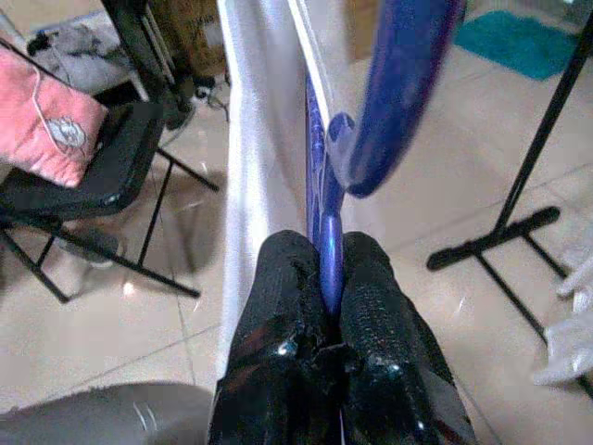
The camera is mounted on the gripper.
> Camera-wise, the surface at (195, 236) or the surface at (329, 205), which is closer?
the surface at (329, 205)
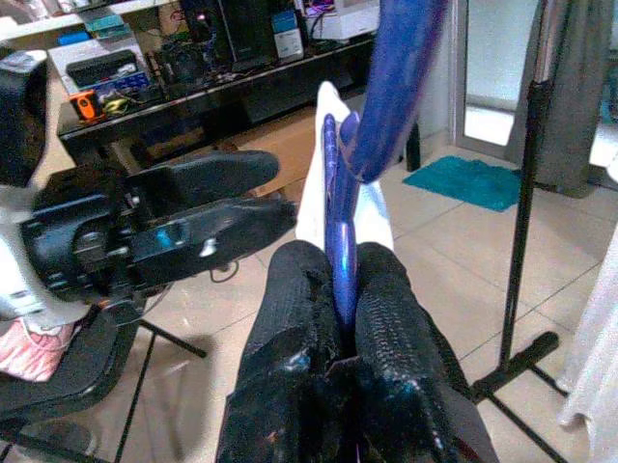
> Camera-wise, the surface at (350, 294) or the surface at (111, 311), which is closer?
the surface at (350, 294)
